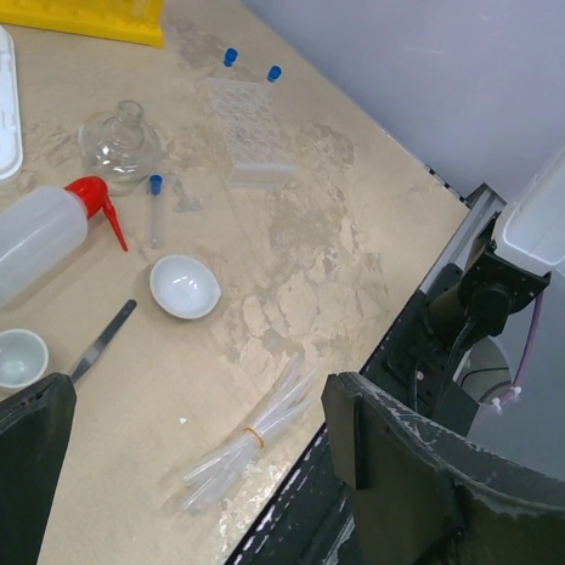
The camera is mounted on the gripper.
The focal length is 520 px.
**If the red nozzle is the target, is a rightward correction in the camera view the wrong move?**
Yes

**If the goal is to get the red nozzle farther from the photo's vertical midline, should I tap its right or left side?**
Right

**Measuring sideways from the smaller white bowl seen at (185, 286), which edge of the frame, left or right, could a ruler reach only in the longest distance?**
Right

